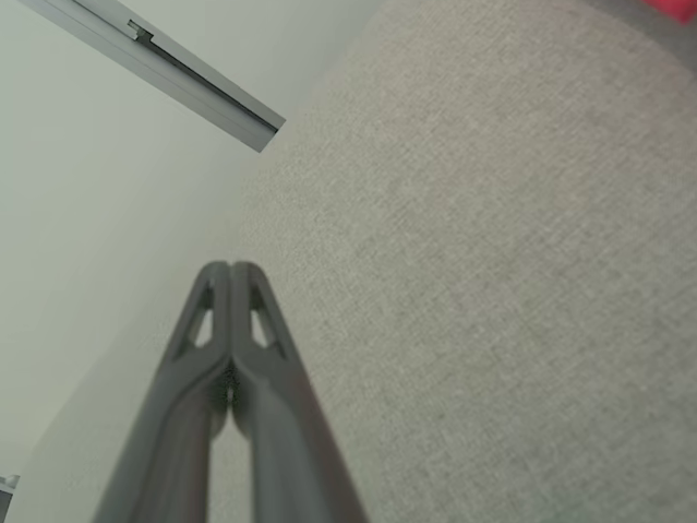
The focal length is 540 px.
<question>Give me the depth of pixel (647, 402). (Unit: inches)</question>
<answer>6.3</answer>
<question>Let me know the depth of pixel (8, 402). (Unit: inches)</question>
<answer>38.7</answer>
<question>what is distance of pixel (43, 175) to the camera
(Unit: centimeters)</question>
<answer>71.8</answer>
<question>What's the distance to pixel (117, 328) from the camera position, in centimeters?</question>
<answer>92.4</answer>
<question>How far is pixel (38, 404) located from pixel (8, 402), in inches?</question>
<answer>2.4</answer>
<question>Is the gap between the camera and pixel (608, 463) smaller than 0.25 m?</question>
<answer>Yes</answer>
